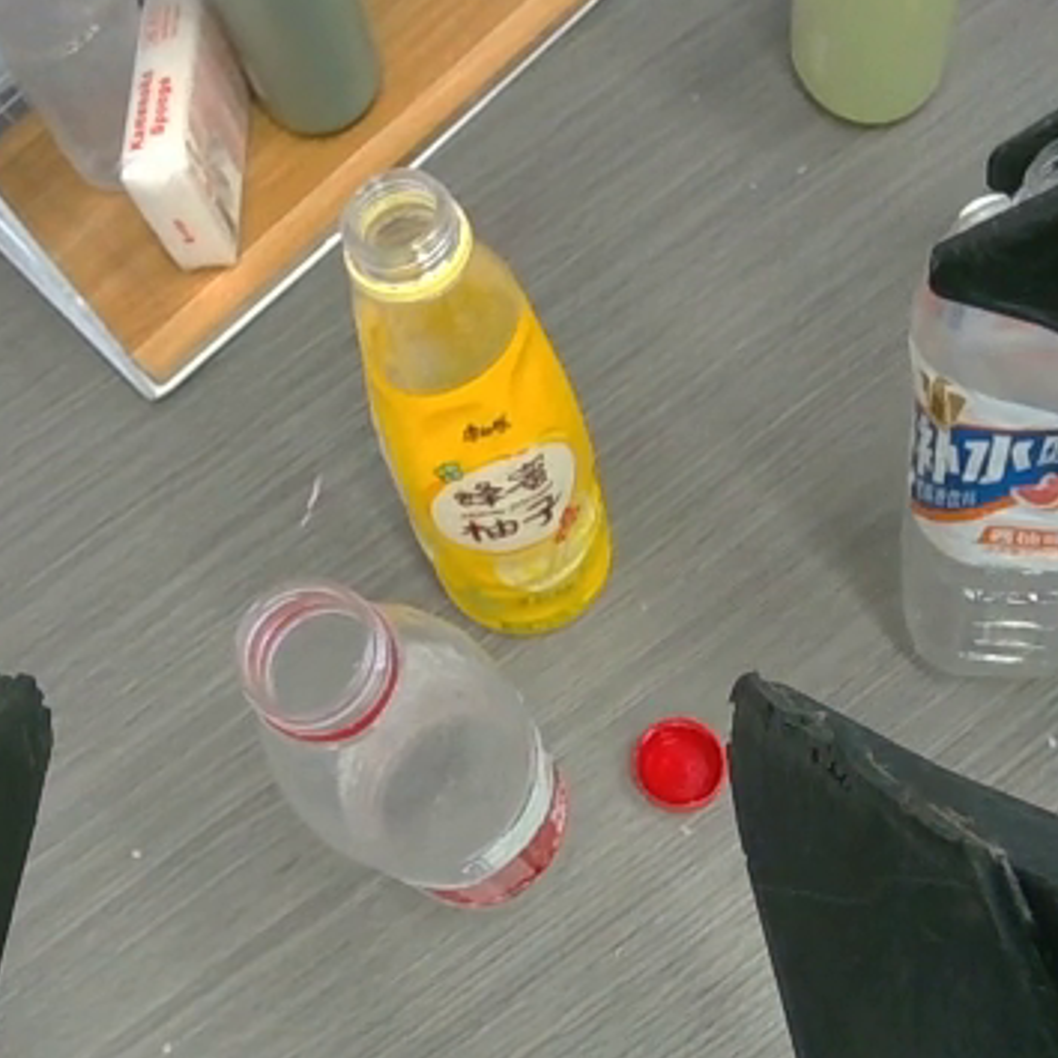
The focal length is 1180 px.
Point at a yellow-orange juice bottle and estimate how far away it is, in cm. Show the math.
Pixel: (476, 425)
Edge pixels: (379, 434), (565, 368)
Size in pixels = sqrt((565 - 379)^2 + (434 - 368)^2) = 197 px
Real size: about 5.6 cm
Distance from the camera = focal length * real size / size in pixels = 1180 * 5.6 / 197 = 33.5 cm
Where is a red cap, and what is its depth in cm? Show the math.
Pixel: (676, 763)
Edge pixels: (678, 718), (678, 811)
Size in pixels = 811 - 718 = 93 px
Real size: about 3.3 cm
Distance from the camera = focal length * real size / size in pixels = 1180 * 3.3 / 93 = 41.9 cm
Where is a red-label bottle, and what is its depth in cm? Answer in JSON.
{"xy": [404, 751], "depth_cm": 24.8}
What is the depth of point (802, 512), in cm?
44.6
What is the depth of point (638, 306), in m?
0.496
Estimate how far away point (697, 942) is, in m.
0.397
